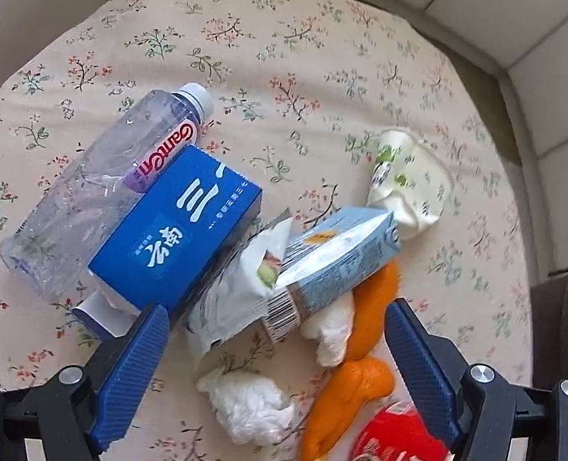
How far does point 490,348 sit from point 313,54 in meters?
0.370

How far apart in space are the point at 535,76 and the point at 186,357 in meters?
1.214

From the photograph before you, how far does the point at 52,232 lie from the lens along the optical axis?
16.9 cm

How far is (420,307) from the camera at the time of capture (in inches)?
11.11

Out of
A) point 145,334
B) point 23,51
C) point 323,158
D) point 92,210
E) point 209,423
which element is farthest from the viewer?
point 23,51

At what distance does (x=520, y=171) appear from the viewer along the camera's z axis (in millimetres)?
879

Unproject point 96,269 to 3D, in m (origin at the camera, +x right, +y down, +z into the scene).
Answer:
(-0.105, 0.023, 0.170)

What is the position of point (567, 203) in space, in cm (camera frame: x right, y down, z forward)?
(76.0, -6.3, 67.6)

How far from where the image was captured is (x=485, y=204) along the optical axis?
1.178 ft

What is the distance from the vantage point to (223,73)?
0.287 metres

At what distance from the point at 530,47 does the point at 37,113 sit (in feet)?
4.280

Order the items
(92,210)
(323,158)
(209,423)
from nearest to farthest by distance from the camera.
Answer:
(92,210), (209,423), (323,158)

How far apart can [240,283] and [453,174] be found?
0.292 meters

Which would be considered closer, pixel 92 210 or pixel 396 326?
pixel 396 326

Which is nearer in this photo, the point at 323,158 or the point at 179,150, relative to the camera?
the point at 179,150

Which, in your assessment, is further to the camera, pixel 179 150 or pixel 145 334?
pixel 179 150

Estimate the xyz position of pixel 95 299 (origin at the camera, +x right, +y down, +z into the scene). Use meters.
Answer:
(-0.110, 0.041, 0.175)

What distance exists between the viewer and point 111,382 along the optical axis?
70 millimetres

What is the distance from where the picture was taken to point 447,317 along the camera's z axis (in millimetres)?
290

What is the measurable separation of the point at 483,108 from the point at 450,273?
86.5 centimetres

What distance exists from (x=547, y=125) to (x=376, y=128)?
847 mm

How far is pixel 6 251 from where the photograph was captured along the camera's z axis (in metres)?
0.150

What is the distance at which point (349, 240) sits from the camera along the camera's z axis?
0.215 m
